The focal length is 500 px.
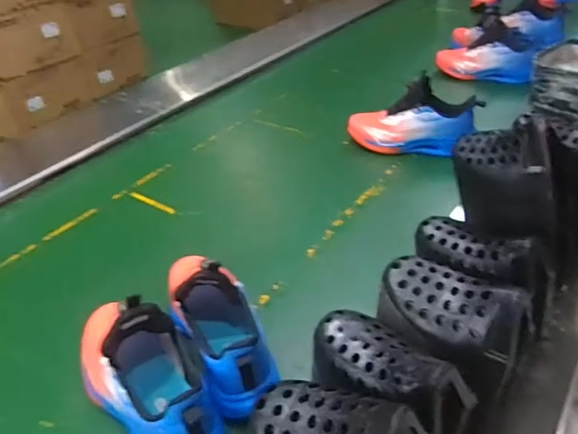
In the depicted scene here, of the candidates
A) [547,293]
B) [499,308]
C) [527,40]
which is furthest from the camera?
[527,40]

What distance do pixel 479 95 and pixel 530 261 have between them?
98.9 cm

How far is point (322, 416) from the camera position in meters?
0.396

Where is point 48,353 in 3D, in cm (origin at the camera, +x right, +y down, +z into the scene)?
(-33.3, 18.8, 73.5)

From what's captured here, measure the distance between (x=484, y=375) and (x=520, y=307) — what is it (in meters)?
0.077

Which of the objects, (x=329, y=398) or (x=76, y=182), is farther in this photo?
(x=76, y=182)

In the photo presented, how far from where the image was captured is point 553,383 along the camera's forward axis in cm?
57.7

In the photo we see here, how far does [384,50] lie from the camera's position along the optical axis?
175.6 centimetres

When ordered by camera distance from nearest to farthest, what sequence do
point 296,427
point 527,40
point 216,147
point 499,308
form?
point 296,427 → point 499,308 → point 216,147 → point 527,40

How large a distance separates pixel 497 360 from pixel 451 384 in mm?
94

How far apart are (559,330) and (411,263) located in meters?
0.253

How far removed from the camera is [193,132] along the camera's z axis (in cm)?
123.5

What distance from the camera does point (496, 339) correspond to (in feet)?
1.532

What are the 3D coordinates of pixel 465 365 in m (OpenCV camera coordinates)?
(0.176, 0.146, 0.495)

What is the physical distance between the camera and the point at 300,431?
395 millimetres

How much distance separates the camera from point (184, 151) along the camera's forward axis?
1.165 m

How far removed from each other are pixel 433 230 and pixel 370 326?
0.170 metres

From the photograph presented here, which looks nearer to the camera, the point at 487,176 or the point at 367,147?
the point at 487,176

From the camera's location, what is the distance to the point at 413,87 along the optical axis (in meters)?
1.031

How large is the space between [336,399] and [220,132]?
3.056 feet

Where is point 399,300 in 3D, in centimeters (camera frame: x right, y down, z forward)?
(11.8, 8.7, 53.0)

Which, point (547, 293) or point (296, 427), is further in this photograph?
point (547, 293)

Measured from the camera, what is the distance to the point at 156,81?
167.5 cm
